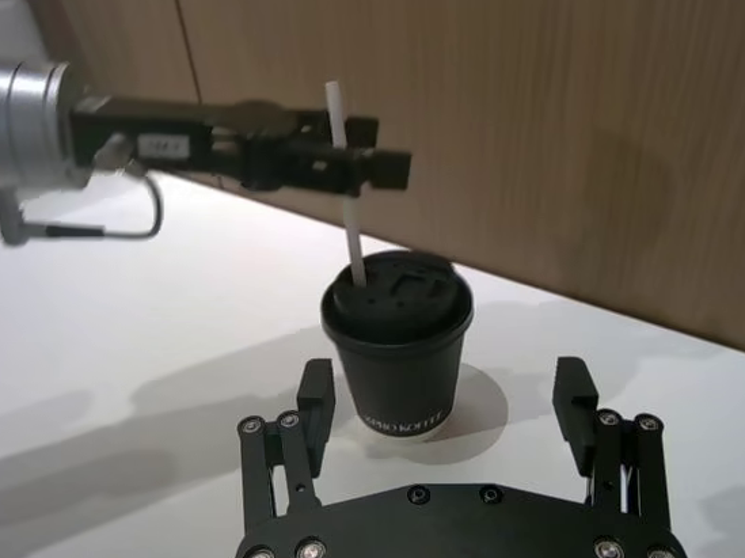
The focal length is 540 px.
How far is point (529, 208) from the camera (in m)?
0.46
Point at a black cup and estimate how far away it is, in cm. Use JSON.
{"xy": [398, 327], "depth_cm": 28.3}
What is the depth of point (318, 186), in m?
0.25
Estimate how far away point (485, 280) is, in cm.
48.5
